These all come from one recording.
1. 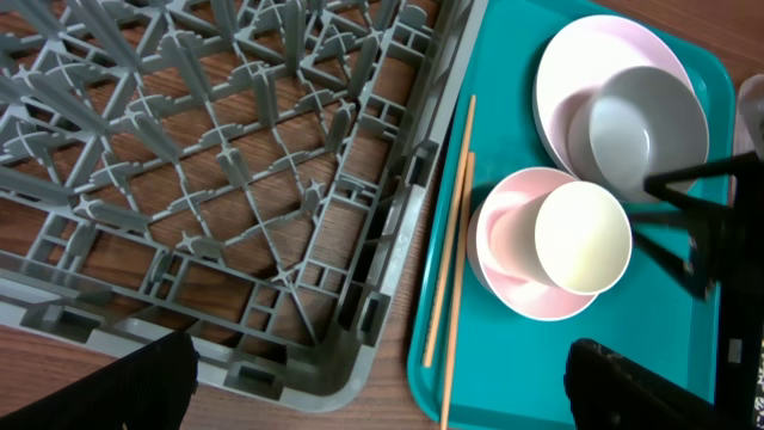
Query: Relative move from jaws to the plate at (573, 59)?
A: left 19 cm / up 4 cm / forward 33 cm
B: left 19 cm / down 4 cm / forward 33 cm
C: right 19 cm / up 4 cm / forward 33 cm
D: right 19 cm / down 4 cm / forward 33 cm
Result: C
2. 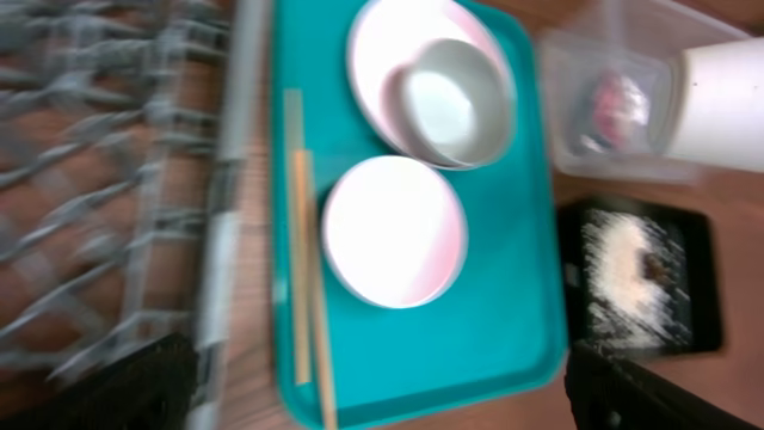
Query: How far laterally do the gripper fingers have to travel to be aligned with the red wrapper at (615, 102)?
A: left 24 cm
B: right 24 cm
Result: B
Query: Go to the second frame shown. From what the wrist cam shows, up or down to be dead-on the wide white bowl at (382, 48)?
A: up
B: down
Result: A
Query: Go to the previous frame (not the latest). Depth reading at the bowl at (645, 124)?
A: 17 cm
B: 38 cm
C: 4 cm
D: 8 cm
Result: B
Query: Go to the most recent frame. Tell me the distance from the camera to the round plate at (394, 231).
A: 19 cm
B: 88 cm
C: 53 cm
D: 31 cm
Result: D
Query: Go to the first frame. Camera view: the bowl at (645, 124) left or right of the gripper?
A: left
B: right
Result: B
